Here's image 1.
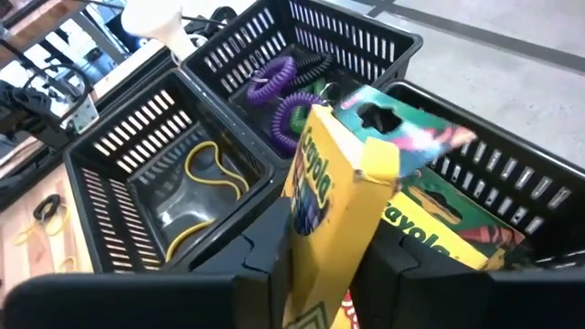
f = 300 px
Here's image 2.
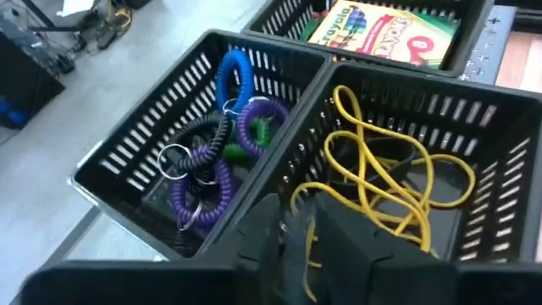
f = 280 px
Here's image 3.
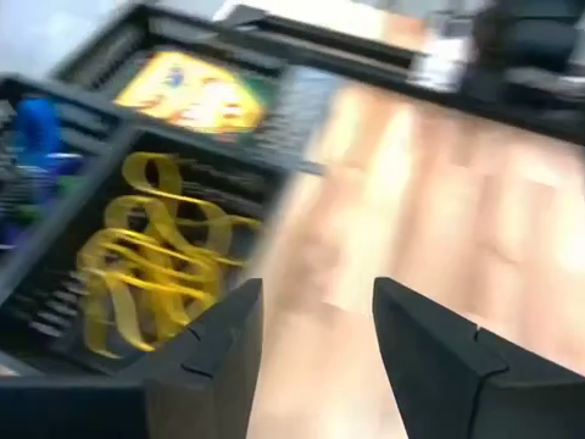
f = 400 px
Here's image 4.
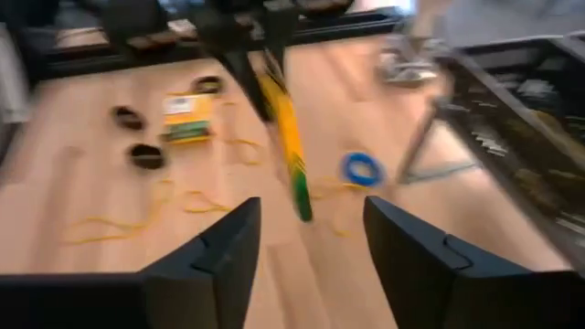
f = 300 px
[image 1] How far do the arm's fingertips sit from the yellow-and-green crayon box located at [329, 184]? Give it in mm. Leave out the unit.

38

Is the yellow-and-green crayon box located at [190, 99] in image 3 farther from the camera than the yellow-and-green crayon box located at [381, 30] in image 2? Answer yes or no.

Yes

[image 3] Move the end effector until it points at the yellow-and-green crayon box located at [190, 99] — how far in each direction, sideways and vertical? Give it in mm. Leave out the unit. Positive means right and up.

-81, 42

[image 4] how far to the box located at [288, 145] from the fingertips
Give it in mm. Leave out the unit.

96

